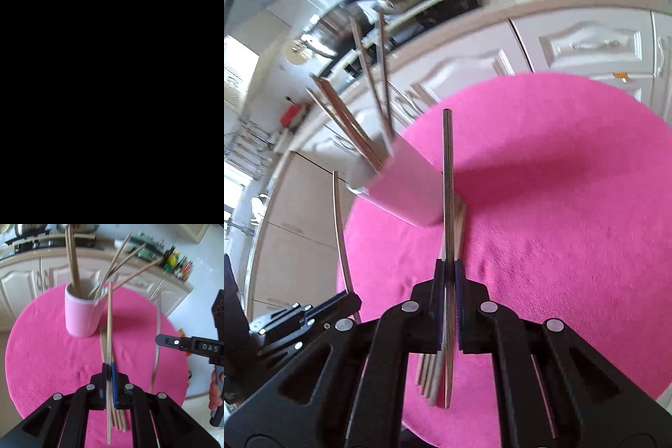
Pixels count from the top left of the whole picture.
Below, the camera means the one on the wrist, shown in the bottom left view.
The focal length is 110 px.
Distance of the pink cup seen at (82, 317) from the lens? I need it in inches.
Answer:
7.1 in, roughly.
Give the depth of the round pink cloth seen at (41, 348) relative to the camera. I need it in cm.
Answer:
Roughly 18.9 cm from the viewpoint.
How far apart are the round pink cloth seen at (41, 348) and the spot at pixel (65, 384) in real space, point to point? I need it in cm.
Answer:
About 9.3 cm apart.
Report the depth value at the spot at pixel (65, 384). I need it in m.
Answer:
Around 0.169 m.
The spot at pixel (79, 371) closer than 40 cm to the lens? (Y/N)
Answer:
Y
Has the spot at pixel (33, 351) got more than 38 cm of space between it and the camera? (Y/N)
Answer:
N
